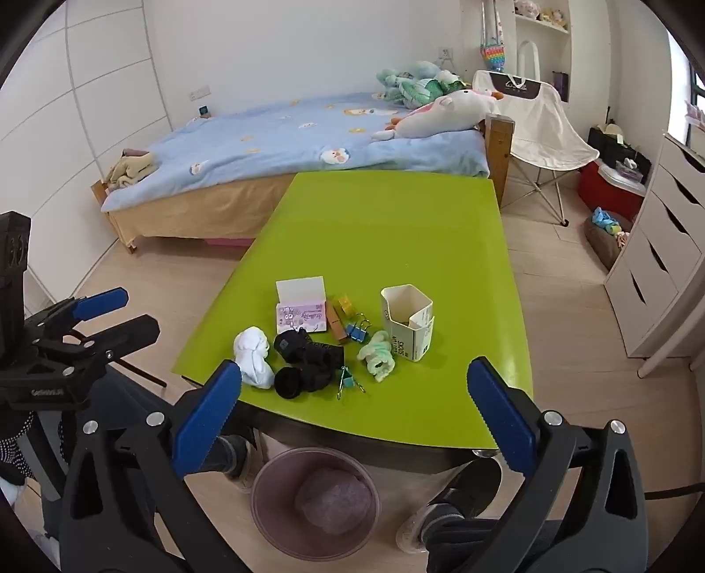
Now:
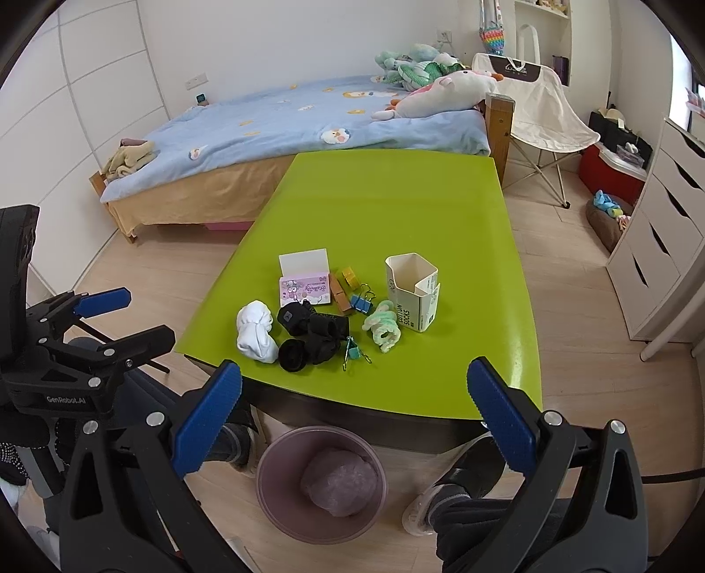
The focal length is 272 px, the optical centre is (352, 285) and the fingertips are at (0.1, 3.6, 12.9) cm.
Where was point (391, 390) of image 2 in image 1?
[386, 419]
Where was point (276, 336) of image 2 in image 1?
[272, 362]
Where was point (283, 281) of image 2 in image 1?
[280, 308]
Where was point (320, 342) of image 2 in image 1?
[315, 371]
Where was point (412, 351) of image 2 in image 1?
[406, 381]
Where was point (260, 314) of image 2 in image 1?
[257, 341]
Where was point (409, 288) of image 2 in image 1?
[403, 321]
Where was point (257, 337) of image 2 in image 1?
[253, 363]
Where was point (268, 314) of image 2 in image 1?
[264, 340]
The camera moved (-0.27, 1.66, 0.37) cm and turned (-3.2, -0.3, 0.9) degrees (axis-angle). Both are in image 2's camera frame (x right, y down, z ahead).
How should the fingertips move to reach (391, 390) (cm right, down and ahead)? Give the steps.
Match in image 1: (386, 419)
Lens distortion: too large to triangulate
Estimated depth: about 25.4 cm
Right of the camera: about 3.9 cm
Down from the camera: about 10.4 cm
From the fingertips = (right, down, depth) - fingertips = (3.9, 10.4, 25.4) - (0.1, 3.6, 12.9) = (3.8, 6.8, 12.5) cm
Between the fingers? no
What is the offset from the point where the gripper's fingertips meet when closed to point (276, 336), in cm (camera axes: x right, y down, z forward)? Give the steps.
Match in image 1: (272, 362)
Lens distortion: too large to triangulate
Estimated depth: about 31.1 cm
Right of the camera: about -9.1 cm
Down from the camera: about 6.0 cm
From the fingertips = (right, down, depth) - fingertips = (-9.1, 6.0, 31.1) - (0.1, 3.6, 12.9) = (-9.2, 2.4, 18.2) cm
Between the fingers? no
